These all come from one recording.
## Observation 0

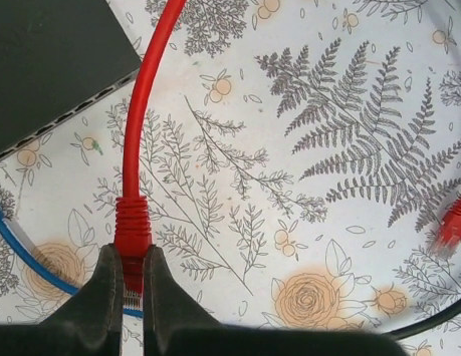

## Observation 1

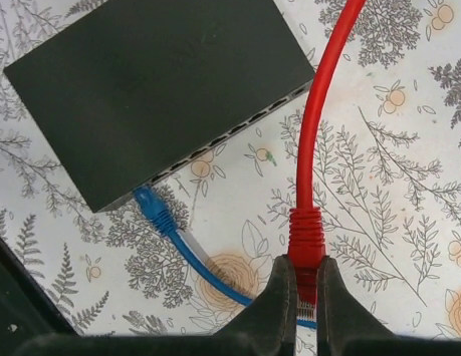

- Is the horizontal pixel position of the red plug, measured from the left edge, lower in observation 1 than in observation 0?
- no
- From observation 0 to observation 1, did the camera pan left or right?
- left
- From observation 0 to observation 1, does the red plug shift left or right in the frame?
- right
